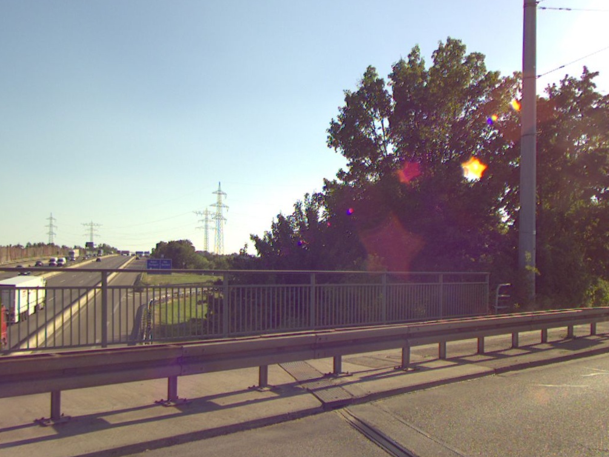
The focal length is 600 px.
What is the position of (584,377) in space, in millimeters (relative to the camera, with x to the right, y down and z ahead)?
(4169, 2165, 9373)

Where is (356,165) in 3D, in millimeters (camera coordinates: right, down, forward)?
(2106, -2529, 25894)

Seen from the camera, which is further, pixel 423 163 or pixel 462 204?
pixel 423 163

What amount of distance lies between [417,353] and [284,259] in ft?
33.5

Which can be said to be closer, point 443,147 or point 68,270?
point 68,270

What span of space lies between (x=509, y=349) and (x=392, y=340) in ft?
13.2

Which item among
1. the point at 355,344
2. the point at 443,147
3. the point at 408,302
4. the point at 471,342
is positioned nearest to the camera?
the point at 355,344

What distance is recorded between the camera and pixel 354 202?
22.5 m

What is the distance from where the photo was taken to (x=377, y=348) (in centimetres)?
830

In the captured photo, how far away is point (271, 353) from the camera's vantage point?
6926 mm

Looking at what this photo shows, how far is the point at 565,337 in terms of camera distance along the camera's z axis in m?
13.9

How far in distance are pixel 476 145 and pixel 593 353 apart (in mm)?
13844

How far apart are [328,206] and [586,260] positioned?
12580 millimetres

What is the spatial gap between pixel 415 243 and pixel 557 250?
20.1 feet

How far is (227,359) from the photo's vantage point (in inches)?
254

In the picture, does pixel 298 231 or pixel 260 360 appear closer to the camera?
pixel 260 360

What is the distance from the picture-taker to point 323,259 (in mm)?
20755

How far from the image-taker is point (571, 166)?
94.3 feet

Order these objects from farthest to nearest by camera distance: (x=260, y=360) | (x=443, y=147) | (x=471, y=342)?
(x=443, y=147)
(x=471, y=342)
(x=260, y=360)

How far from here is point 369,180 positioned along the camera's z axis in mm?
26019

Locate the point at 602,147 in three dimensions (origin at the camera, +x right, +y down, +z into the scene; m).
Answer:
(13.82, -3.57, 30.16)

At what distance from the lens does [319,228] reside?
853 inches

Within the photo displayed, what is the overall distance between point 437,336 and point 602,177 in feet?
71.3
